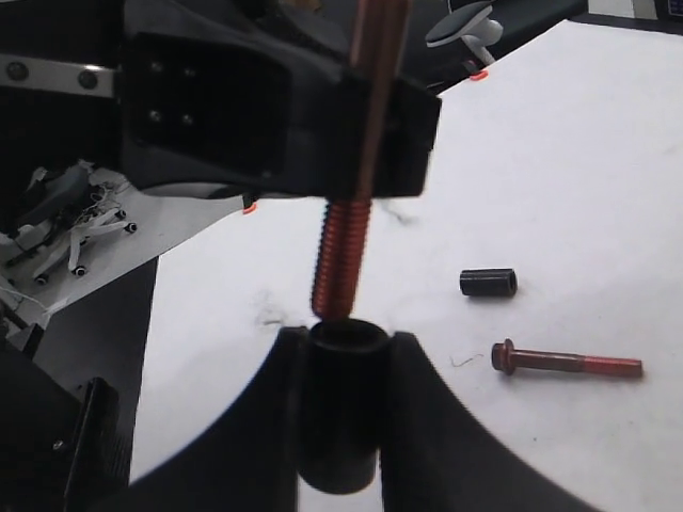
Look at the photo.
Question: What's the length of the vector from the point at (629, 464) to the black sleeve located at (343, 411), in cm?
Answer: 18.8 centimeters

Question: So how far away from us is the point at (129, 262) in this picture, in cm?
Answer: 181.2 centimeters

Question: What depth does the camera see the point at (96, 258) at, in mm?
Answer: 1960 millimeters

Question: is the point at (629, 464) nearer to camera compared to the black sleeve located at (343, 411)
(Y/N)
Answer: N

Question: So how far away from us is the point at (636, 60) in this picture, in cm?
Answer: 50.0 centimeters

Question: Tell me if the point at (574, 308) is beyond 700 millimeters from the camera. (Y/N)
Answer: N

